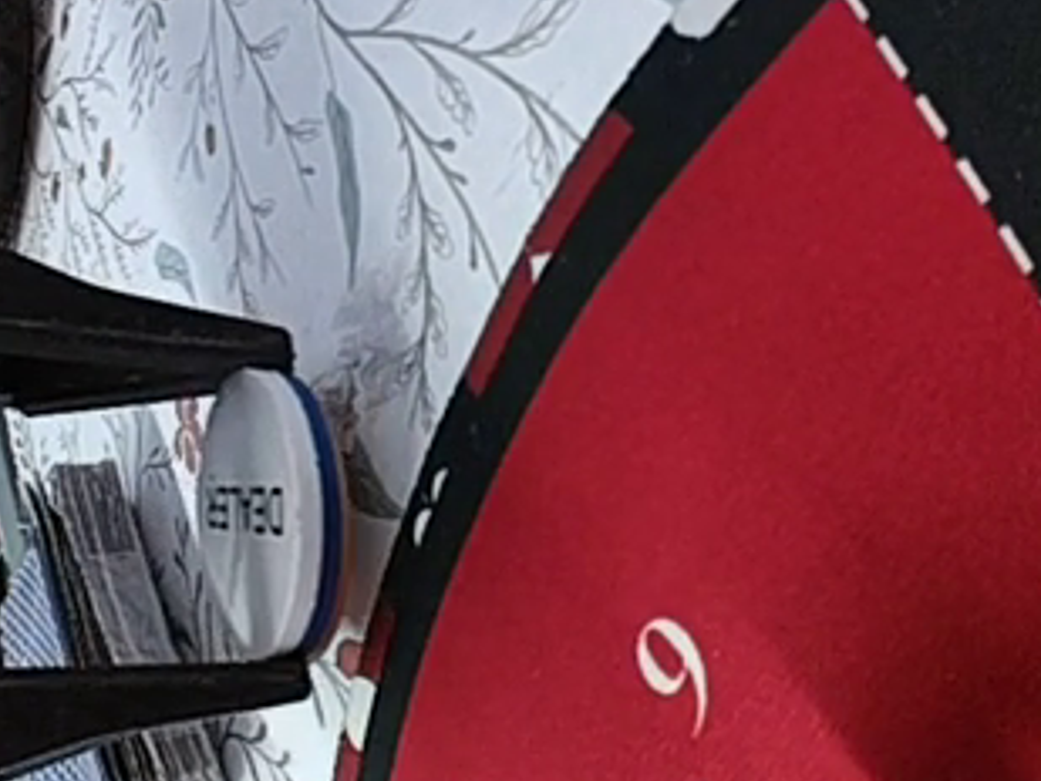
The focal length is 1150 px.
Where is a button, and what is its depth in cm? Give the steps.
Location: (257, 516)
Edges: (269, 371), (269, 654)
Span in pixels = 654 − 371 = 283 px
True span ≈ 4.4 cm
Depth = focal length × true span ÷ span in pixels = 1150 × 4.4 ÷ 283 = 17.9 cm
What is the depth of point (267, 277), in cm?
21.3
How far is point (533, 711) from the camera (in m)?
0.141
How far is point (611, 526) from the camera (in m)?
0.132
